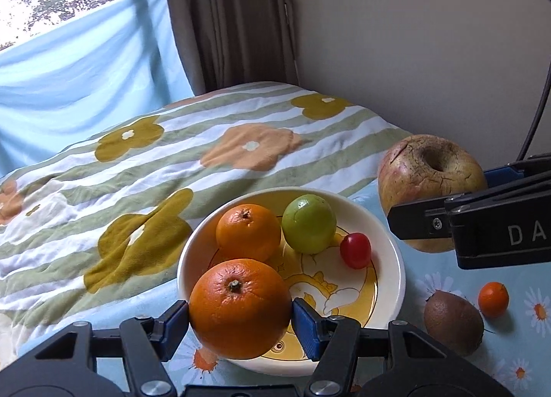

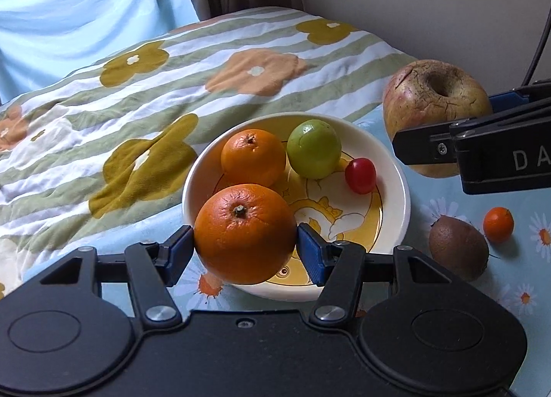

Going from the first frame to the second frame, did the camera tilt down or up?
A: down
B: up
A

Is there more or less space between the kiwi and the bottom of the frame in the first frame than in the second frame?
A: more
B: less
B

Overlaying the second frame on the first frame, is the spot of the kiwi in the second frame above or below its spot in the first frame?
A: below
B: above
B

